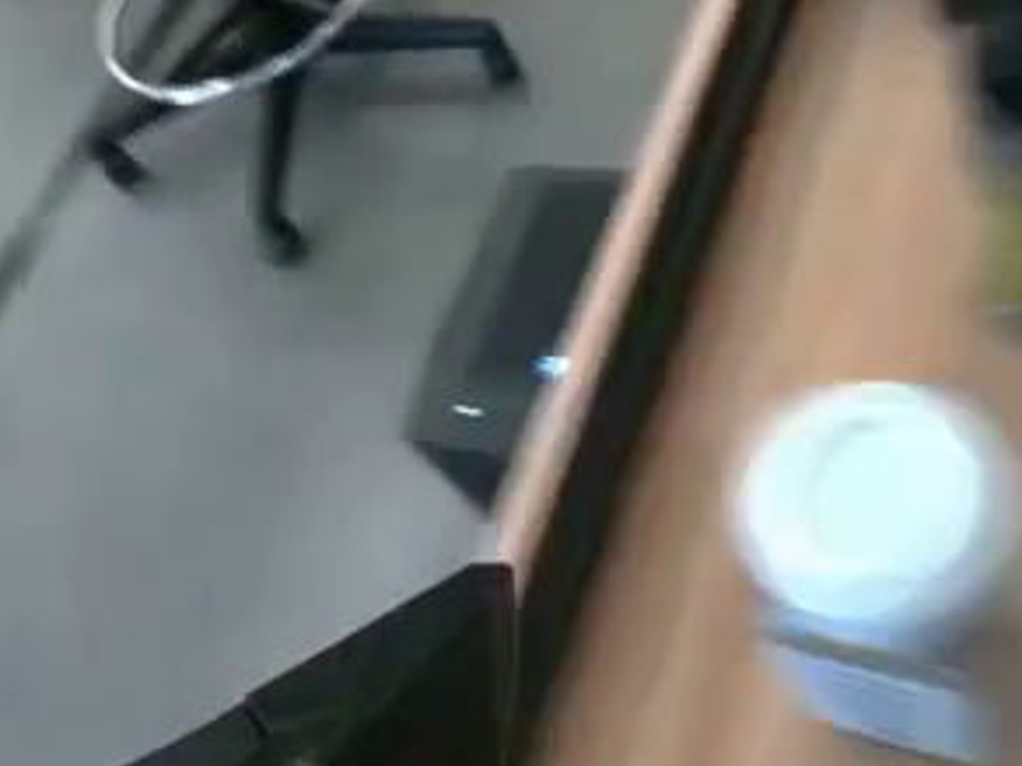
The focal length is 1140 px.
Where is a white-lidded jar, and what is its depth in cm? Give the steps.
Pixel: (876, 547)
Opposite edges: (738, 545), (998, 582)
Size in pixels = √((998 - 738)² + (582 - 545)²) = 263 px
True size ≈ 4.3 cm
Distance = focal length × true size / size in pixels = 1140 × 4.3 / 263 = 18.6 cm
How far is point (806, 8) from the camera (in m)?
0.46
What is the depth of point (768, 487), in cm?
19.5
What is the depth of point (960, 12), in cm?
23.7
